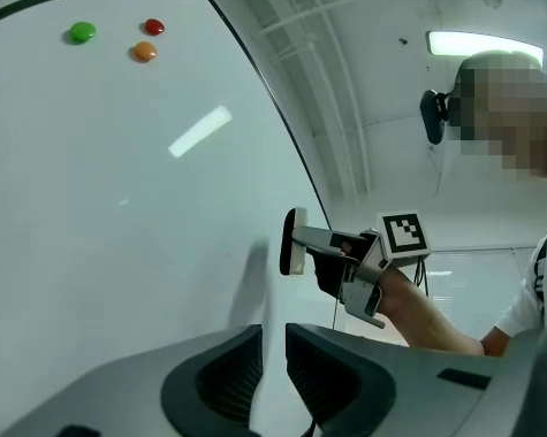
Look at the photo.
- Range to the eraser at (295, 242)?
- Its depth is about 0.258 metres.
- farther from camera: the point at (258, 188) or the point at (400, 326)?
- The point at (258, 188) is the farther one.
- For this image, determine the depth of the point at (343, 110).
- It's 1.879 metres away.
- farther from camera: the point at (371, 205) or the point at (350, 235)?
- The point at (371, 205), by depth.
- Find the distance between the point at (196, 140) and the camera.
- Depth: 0.210 metres.
